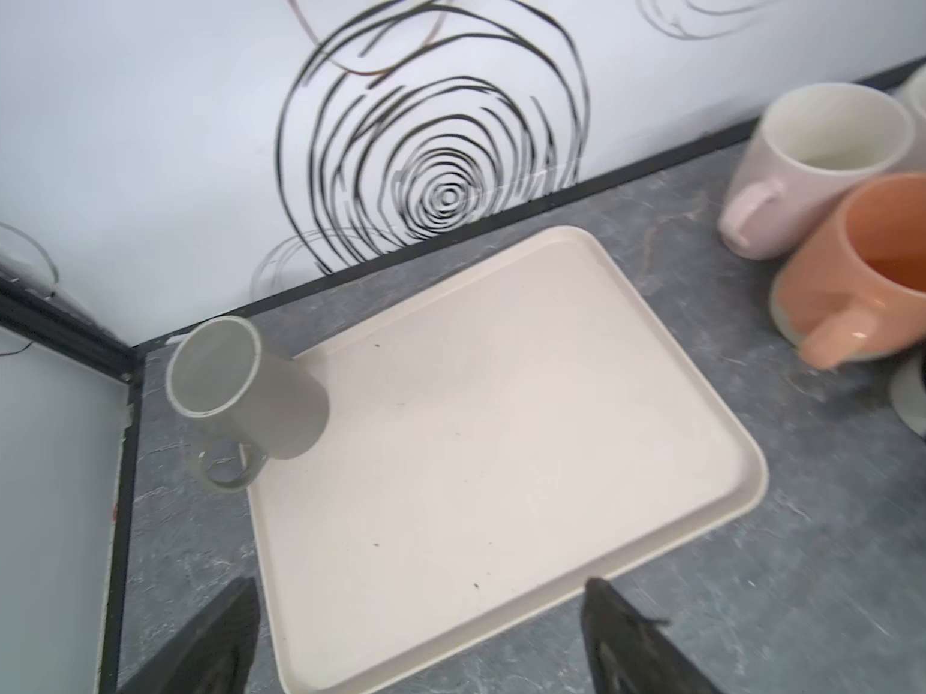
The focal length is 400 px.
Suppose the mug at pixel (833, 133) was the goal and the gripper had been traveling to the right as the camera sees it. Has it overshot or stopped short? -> Stopped short
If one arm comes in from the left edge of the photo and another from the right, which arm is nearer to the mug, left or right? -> Right
